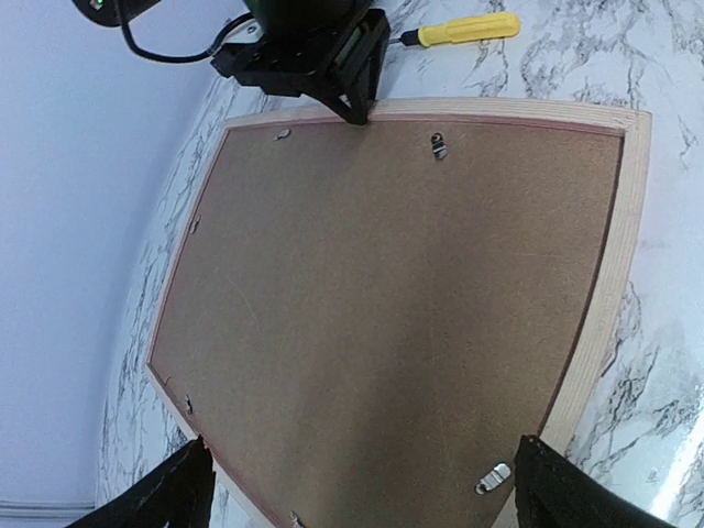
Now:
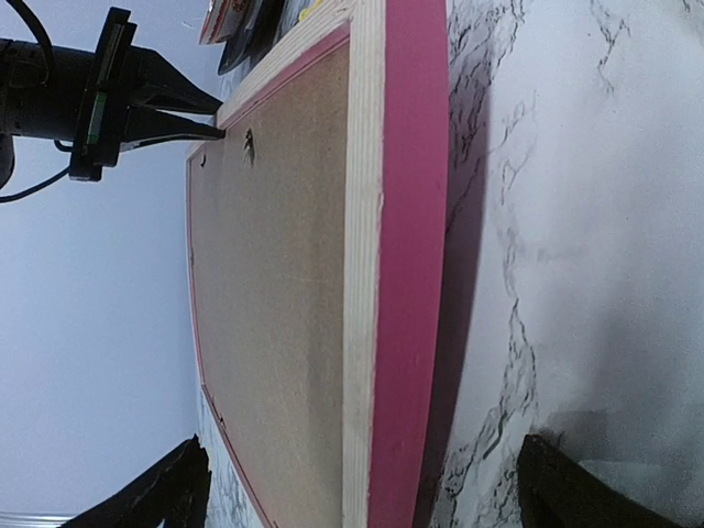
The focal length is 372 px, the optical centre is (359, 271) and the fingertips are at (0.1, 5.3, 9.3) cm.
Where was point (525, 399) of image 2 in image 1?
[633, 329]
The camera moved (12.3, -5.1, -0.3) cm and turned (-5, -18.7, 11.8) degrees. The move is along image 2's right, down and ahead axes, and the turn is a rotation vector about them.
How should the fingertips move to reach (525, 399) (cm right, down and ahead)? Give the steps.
In image 1: (633, 329)
Lens distortion: too large to triangulate
Depth ~ 9.6 cm
Right of the camera ~ 4.8 cm
Down from the camera ~ 3.7 cm
Offset = (right, down, depth) - fingertips = (4.8, 3.7, 9.6) - (0.1, 5.3, 9.3) = (4.7, -1.6, 0.3) cm
Between the fingers? maybe
